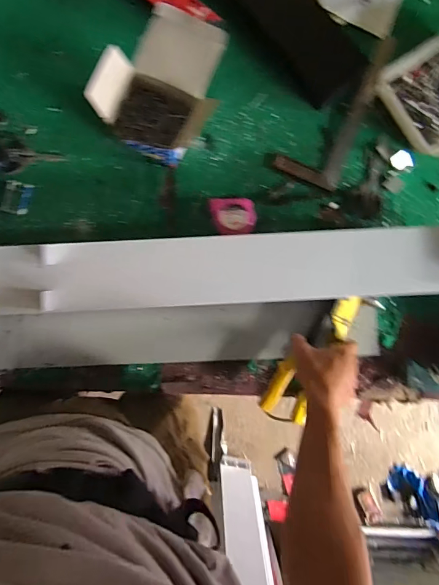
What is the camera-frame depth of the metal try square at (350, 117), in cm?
66.1
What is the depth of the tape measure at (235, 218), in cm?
64.1
